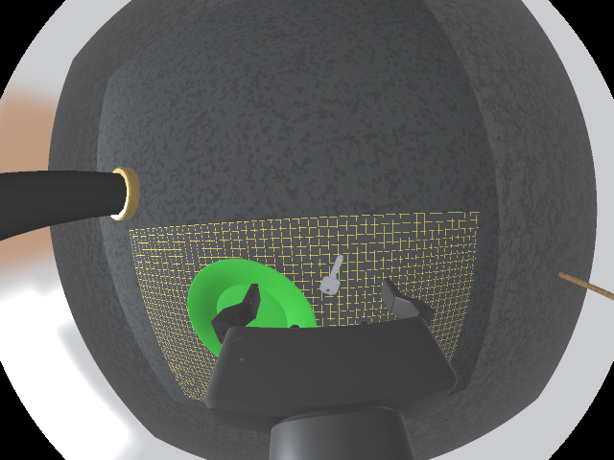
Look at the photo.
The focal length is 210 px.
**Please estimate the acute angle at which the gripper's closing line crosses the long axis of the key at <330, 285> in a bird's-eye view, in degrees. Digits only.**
70

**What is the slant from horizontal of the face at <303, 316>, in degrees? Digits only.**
26

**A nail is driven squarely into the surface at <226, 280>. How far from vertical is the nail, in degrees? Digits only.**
24

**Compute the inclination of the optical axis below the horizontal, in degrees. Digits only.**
81

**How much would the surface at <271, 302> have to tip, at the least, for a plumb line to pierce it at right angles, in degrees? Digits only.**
1

